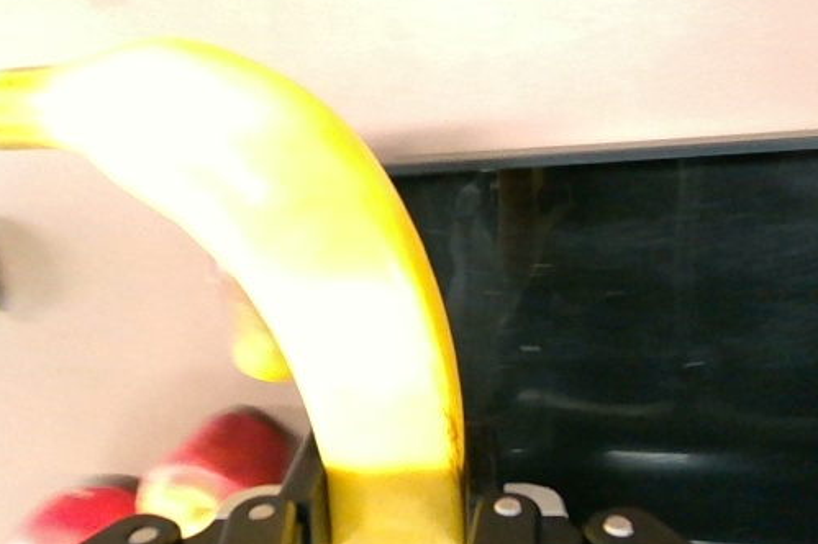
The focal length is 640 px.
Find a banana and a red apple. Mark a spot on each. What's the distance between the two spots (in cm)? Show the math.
Banana: at (213, 138), depth ≈ 10.9 cm
Red apple: at (238, 449), depth ≈ 33.7 cm
Difference in the image plane ≈ 15.4 cm
Depth difference = 33.7 - 10.9 = 22.8 cm
Distance = sqrt(difference in the image plane^2 + depth difference^2) = sqrt(15.4^2 + 22.8^2) = 27.5 cm
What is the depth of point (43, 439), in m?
0.414
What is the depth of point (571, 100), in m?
0.303
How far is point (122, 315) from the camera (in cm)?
37.9
